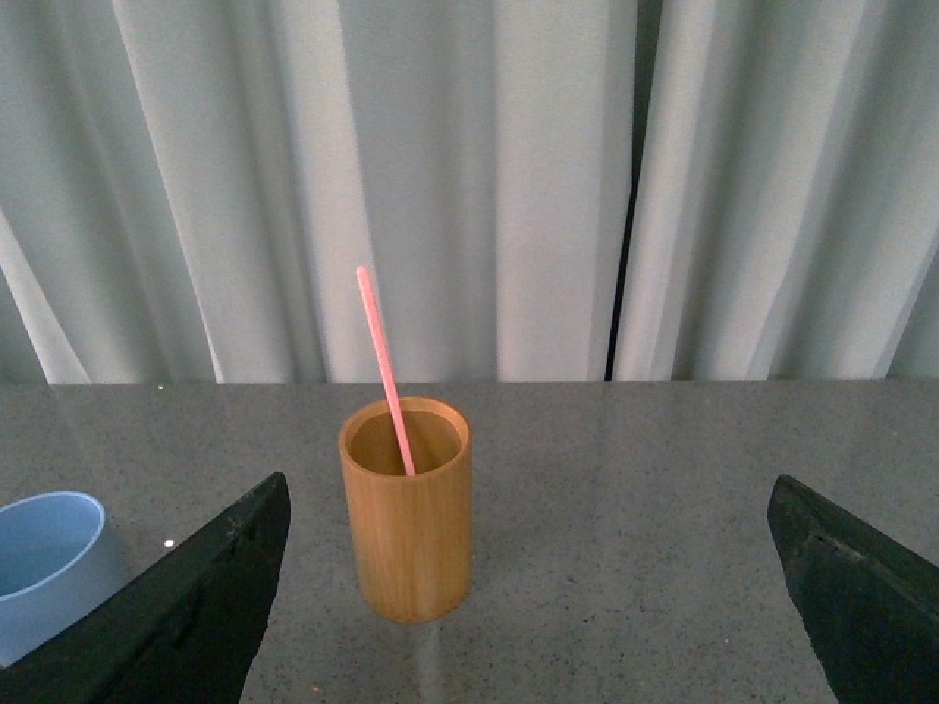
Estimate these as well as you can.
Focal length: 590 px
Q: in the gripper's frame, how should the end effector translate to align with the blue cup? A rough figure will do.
Left by 0.21 m and down by 0.17 m

